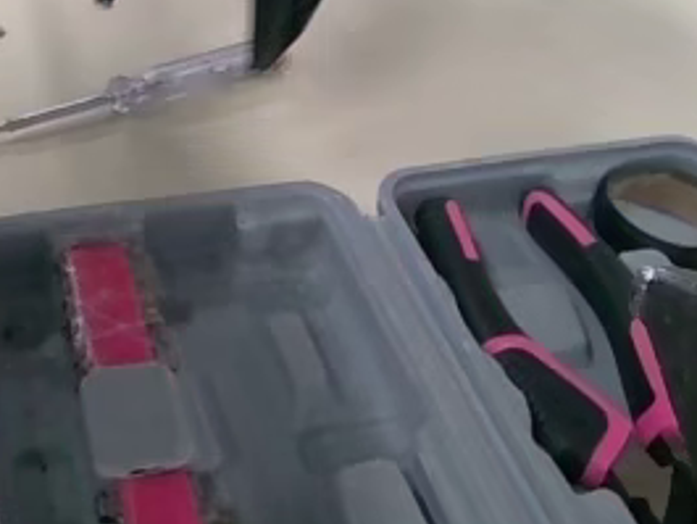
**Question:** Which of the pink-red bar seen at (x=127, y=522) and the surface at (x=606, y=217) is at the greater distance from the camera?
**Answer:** The surface at (x=606, y=217) is further away.

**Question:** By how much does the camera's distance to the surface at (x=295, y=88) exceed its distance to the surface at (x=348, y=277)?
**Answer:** Close to 87 mm.

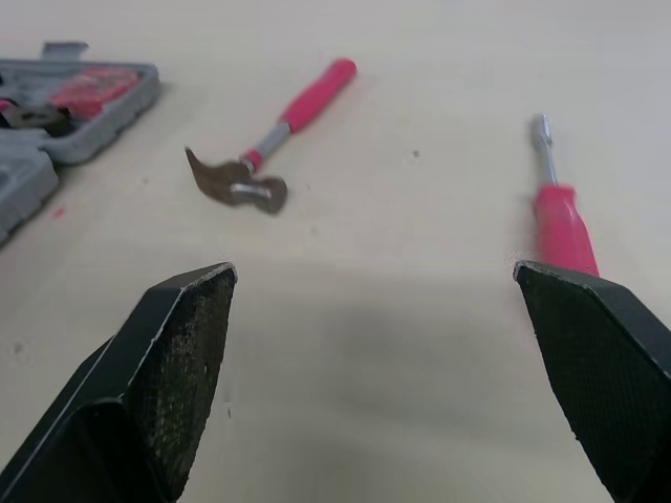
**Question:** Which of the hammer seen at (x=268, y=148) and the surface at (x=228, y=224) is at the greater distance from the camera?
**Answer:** The hammer seen at (x=268, y=148) is further away.

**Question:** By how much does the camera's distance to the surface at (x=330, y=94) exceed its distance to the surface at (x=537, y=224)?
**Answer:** Close to 106 mm.

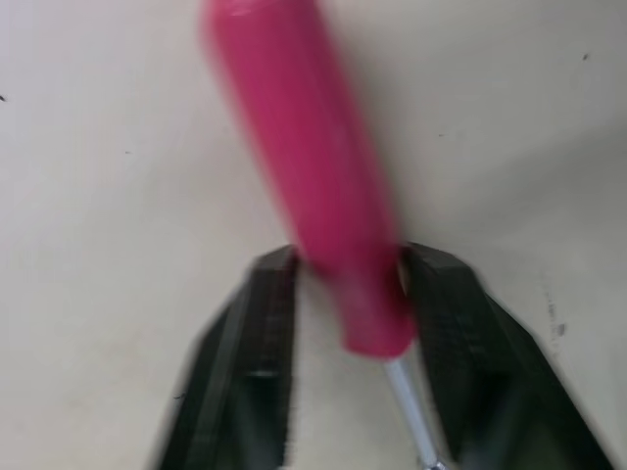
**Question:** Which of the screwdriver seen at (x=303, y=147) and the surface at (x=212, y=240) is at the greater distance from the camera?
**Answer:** The surface at (x=212, y=240) is further away.

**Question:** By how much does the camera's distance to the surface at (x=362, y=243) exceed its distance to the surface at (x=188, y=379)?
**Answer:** Close to 26 mm.

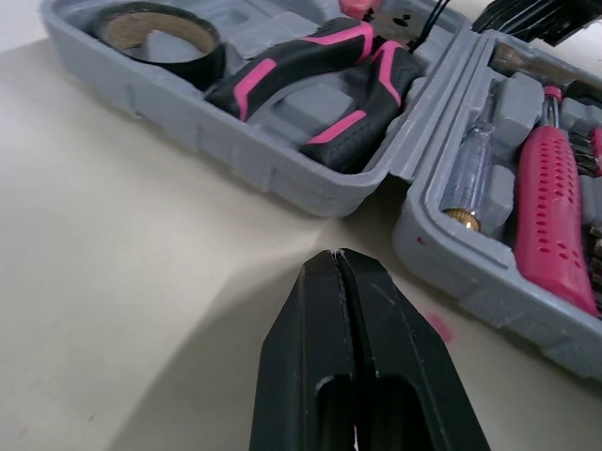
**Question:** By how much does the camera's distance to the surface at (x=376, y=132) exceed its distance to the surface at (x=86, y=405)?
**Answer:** Close to 51 mm.

